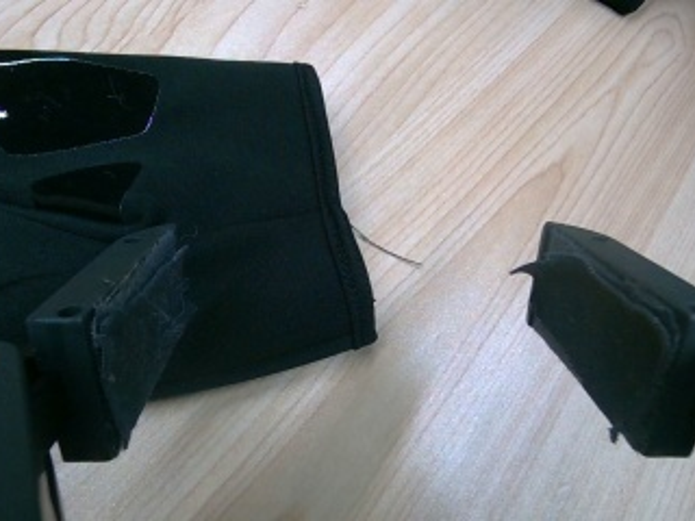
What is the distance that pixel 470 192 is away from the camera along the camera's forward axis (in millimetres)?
159

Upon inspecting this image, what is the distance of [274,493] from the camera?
11.2cm

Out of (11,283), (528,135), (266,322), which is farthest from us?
(528,135)

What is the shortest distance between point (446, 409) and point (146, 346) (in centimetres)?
8.2

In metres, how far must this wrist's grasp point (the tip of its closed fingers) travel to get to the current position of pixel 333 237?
0.019

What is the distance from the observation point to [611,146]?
181mm

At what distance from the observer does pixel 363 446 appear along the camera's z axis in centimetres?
12.0

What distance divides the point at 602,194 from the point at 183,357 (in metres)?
0.150

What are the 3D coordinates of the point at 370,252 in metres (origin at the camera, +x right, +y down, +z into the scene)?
(0.007, -0.002, 0.143)

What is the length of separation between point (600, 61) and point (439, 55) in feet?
0.239

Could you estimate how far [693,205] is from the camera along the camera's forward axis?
177 mm

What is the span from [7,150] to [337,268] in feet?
0.312

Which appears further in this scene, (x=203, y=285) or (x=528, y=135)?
(x=528, y=135)

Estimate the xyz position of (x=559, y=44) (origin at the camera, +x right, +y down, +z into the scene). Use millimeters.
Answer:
(89, -91, 201)

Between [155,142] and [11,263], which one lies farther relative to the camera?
[155,142]

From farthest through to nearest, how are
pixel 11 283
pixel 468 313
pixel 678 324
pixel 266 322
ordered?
pixel 468 313, pixel 266 322, pixel 11 283, pixel 678 324

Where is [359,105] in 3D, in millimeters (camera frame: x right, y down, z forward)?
(4, -54, 165)

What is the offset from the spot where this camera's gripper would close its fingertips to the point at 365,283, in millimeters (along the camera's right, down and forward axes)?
(-1, 4, 12)

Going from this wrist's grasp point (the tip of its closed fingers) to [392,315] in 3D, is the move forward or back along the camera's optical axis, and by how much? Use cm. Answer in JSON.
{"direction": "forward", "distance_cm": 2.4}

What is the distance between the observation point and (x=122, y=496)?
0.345 feet

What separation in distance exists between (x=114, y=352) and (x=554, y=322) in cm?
8.3

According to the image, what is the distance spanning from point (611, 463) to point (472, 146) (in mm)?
106

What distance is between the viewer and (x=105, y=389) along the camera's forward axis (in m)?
0.068

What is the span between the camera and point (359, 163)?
0.509 ft

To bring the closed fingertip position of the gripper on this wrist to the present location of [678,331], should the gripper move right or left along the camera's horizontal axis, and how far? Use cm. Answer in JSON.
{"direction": "right", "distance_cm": 4.3}

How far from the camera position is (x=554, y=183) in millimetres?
168

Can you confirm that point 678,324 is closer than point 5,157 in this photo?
Yes
